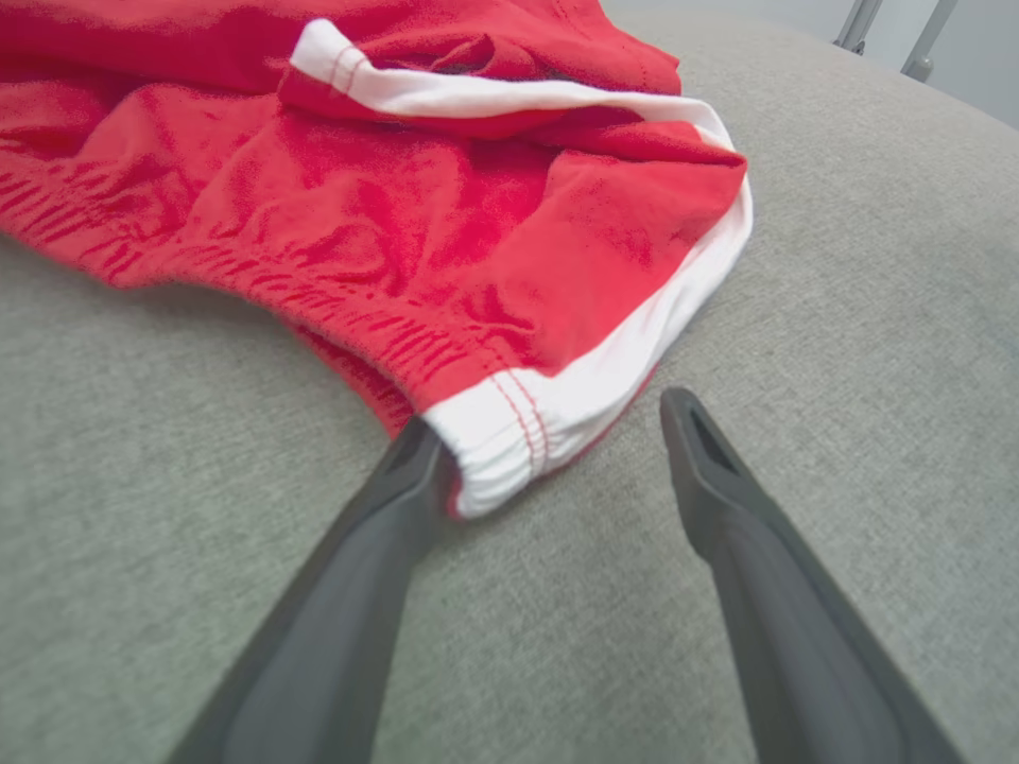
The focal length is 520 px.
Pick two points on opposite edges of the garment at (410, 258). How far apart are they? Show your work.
True size ≈ 16.7 cm
Opposite edges: (53, 258), (736, 258)
Size in the image = 736 - 53 = 683 px
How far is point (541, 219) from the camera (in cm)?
12.9
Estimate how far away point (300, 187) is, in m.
0.14
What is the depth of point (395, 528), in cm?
7.2
